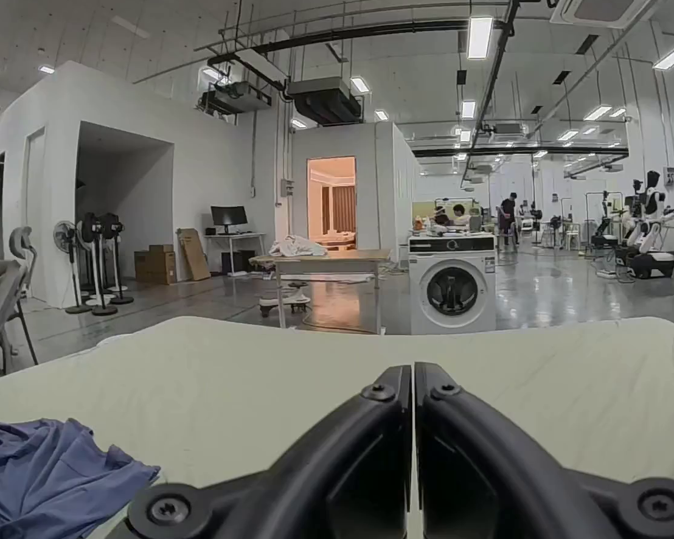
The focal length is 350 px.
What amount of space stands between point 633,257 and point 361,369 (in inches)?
192.77

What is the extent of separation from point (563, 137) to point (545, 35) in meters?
2.54

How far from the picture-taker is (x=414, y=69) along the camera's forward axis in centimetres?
751.1

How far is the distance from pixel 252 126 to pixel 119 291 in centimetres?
455.9

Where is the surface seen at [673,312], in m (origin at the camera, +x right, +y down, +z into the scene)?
(3.064, 0.564, 2.158)

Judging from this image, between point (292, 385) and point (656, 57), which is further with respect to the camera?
point (656, 57)

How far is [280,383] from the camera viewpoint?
0.90m

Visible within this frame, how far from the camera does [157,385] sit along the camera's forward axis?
84.6 centimetres

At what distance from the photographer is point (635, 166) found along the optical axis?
16.415 feet

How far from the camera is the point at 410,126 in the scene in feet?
25.99

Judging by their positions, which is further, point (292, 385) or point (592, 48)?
point (592, 48)

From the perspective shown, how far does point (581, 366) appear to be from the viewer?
74.0cm

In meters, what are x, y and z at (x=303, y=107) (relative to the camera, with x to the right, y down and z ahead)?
(-0.767, -3.154, 6.379)

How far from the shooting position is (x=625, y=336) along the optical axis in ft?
2.75

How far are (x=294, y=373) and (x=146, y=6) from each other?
7946 mm

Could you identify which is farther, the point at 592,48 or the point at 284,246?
the point at 592,48

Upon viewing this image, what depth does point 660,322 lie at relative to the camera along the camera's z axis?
85.4cm

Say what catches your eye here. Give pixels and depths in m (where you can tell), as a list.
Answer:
- crumpled blue shirt (48, 476)
- pale green bed (275, 389): 0.862 m
